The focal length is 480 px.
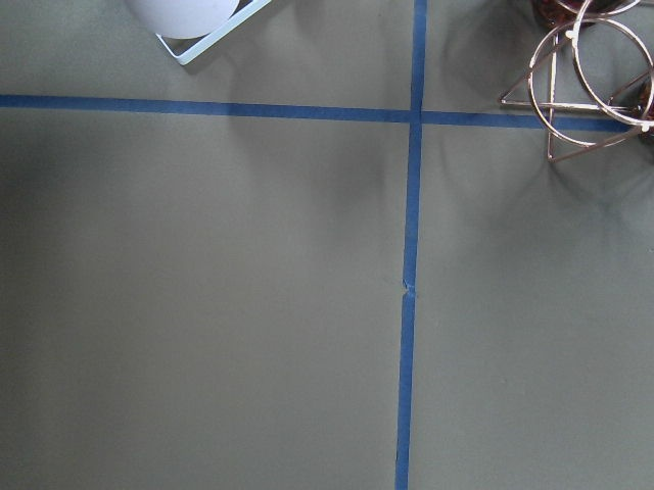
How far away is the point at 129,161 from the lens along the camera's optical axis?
0.370 metres

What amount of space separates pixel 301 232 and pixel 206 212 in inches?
2.97

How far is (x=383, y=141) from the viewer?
37.1cm

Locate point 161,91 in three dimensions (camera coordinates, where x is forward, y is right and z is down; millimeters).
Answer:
(370, -129, -122)

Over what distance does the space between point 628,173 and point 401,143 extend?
0.592 ft

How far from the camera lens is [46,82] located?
370 millimetres

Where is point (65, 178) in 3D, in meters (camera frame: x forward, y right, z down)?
(0.370, -0.204, -0.054)

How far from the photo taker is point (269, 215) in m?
0.371

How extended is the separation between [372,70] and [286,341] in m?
0.222

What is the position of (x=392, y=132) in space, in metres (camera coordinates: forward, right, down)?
(0.371, 0.051, -0.090)

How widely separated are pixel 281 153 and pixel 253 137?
2.5cm

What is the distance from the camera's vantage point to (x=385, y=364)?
14.62 inches

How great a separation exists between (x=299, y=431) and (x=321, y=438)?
0.018 metres

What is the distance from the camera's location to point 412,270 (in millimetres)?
371

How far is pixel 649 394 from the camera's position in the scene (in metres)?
0.372

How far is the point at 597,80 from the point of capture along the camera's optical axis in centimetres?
37.2

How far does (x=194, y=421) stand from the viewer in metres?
0.371

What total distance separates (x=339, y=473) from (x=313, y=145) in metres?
0.257
